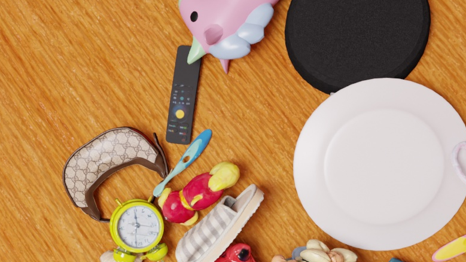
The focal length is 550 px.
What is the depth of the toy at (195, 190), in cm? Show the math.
Endpoints: (162, 213), (240, 175)
Actual size ≈ 12.6 cm
Apparent size = √((240 − 162)² + (213 − 175)²) = 87 px
Distance from the camera = focal length × actual size ÷ apparent size = 550 × 12.6 ÷ 87 = 79.7 cm
